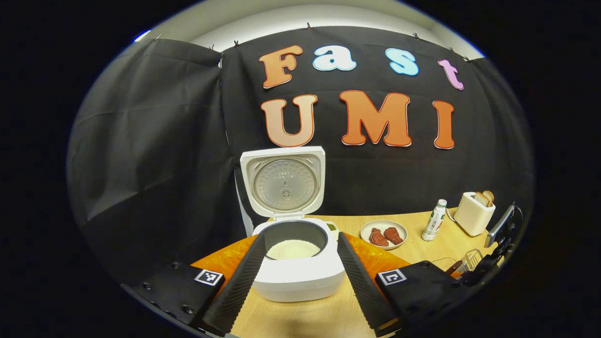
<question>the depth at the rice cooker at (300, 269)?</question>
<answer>It's about 24.6 cm away.</answer>
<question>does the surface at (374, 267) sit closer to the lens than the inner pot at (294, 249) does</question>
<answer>Yep.</answer>
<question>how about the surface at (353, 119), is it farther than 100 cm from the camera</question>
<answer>Nope.</answer>
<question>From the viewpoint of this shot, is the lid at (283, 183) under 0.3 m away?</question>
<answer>Nope.</answer>
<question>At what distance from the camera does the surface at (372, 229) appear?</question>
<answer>Depth: 56.3 cm.</answer>
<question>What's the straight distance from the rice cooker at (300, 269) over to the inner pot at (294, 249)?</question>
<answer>Around 22.7 cm.</answer>
